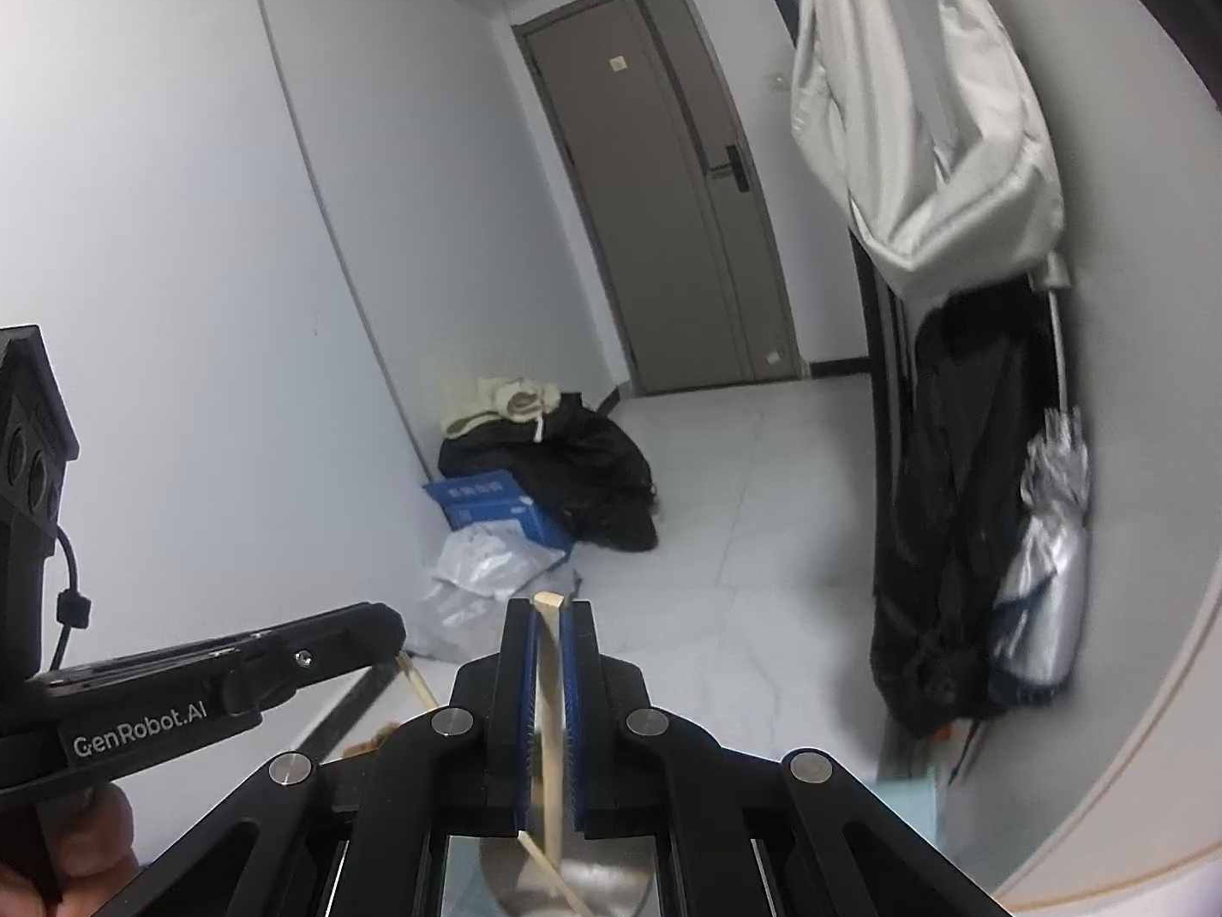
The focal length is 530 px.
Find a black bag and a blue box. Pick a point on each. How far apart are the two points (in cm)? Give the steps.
Black bag: at (586, 470), depth ≈ 138.0 cm
Blue box: at (476, 498), depth ≈ 141.0 cm
Gap in the image plane ≈ 30.0 cm
Depth gap = 141.0 − 138.0 = 3.0 cm
Distance = √(gap in the image plane² + depth gap²) = √(30.0² + 3.0²) = 30.1 cm
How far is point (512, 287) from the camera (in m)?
1.909
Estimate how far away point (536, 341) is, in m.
2.042
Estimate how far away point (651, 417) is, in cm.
236.2
